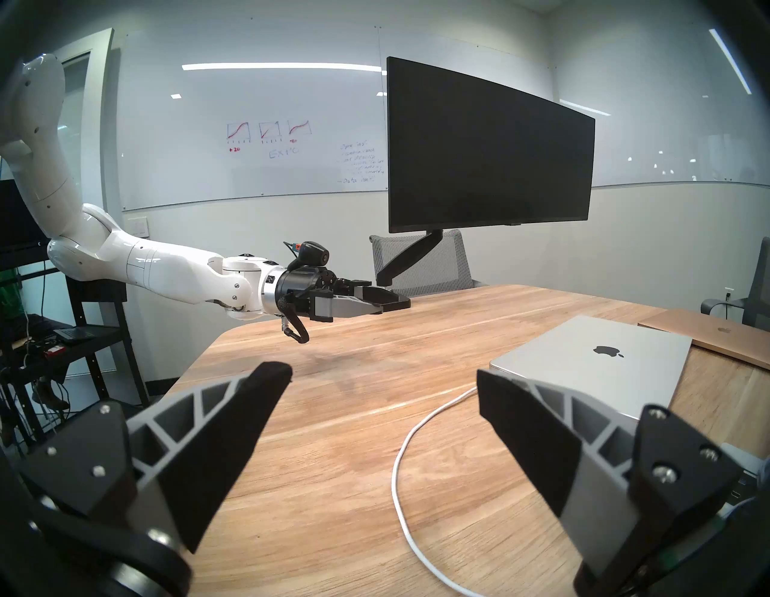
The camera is 213 mm above the table.
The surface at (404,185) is 303 mm above the table.
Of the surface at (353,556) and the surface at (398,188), the surface at (353,556) is lower.
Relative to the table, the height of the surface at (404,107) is 459 mm.
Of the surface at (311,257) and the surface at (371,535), the surface at (371,535) is lower.
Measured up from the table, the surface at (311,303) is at 125 mm.
